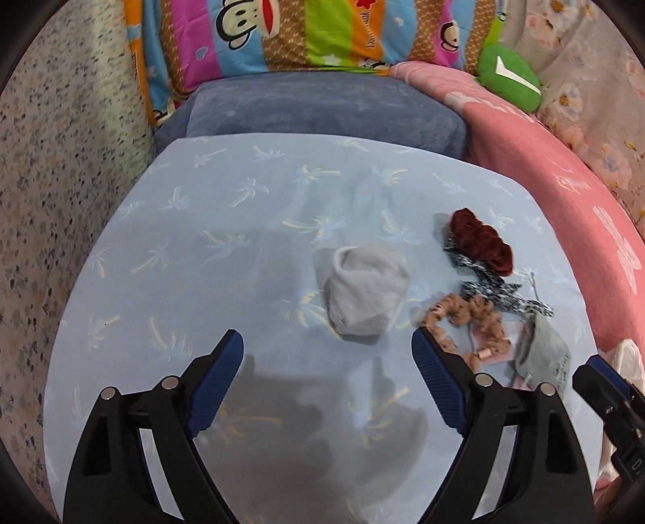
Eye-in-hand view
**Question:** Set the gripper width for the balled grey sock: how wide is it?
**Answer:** 5.0cm

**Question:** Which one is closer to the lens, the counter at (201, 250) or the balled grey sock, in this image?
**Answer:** The balled grey sock

